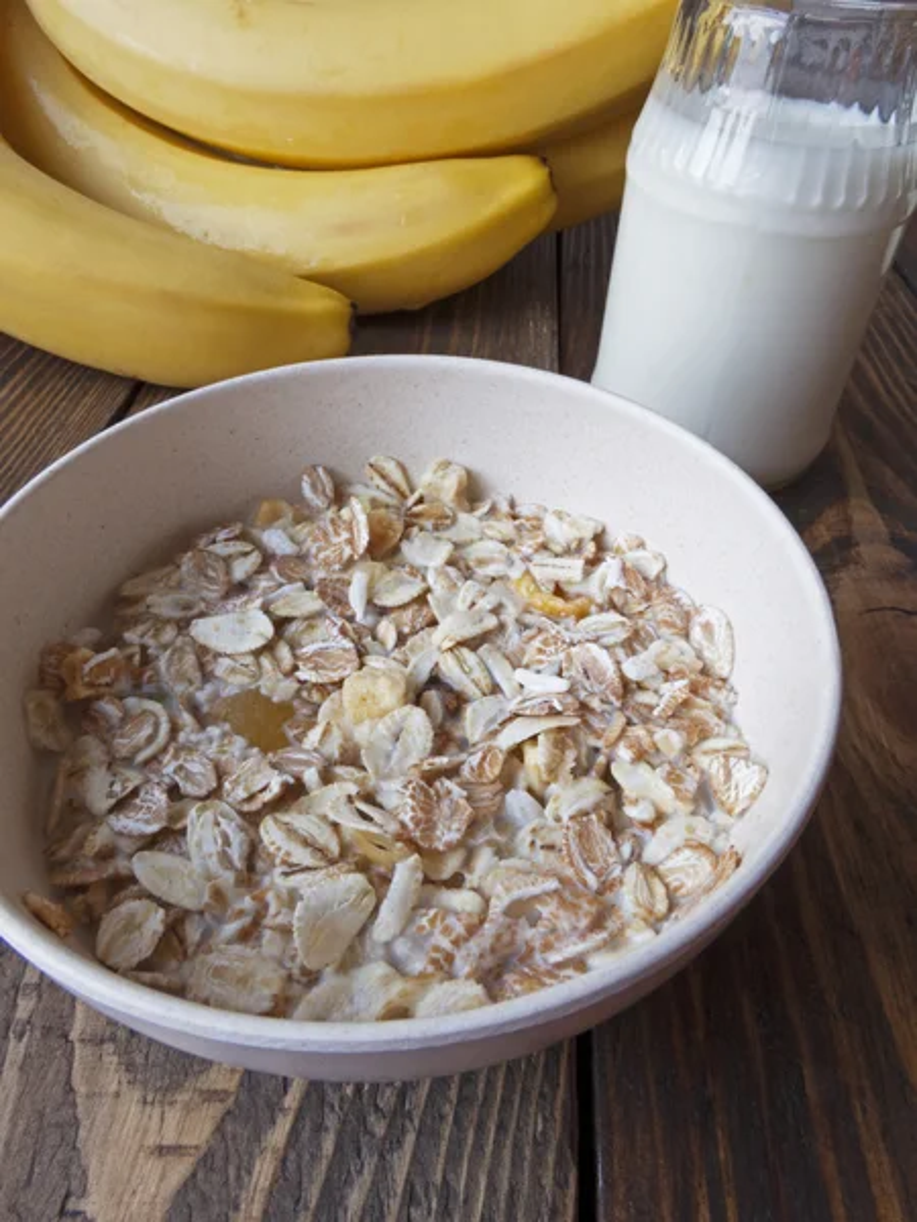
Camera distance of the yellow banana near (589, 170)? 35.8 cm.
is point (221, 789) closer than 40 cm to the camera Yep.
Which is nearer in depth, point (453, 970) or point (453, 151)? Point (453, 970).
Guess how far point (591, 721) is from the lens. 25.7 cm.
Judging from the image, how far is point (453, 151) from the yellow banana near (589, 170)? 3.8 cm.
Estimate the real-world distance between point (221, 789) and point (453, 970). 5.2 cm.
